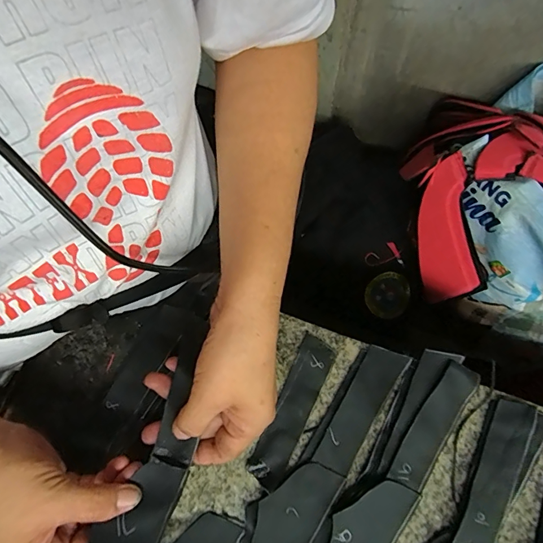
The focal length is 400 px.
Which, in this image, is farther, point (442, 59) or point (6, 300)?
point (442, 59)

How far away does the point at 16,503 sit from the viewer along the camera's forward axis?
9.08 inches

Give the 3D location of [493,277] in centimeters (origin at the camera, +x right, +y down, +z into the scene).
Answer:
(27.0, 0.7, 48.6)

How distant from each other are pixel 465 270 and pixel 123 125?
0.448 meters

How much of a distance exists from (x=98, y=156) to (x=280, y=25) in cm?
14.1

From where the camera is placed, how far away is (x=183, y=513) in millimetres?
300

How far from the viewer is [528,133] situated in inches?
19.37

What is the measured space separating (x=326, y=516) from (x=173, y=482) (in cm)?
11.3

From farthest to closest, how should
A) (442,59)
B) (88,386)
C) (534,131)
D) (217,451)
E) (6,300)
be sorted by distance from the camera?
(442,59)
(534,131)
(88,386)
(217,451)
(6,300)

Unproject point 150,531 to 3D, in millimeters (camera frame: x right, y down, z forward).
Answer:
(-79, 170, 261)

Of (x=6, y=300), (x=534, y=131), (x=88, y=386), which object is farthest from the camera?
(x=534, y=131)

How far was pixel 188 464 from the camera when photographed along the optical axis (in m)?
0.280

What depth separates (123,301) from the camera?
1.048ft

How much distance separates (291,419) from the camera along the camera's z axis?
31.7cm

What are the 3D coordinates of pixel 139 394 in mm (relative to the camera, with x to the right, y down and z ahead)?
(-110, 103, 334)

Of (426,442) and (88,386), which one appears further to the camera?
(88,386)

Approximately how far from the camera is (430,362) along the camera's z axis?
1.053 ft

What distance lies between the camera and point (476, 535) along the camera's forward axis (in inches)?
11.18

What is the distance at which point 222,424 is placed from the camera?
28.4cm

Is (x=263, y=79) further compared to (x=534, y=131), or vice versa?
(x=534, y=131)

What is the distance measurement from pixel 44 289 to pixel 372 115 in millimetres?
673

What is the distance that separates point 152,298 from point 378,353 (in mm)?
200
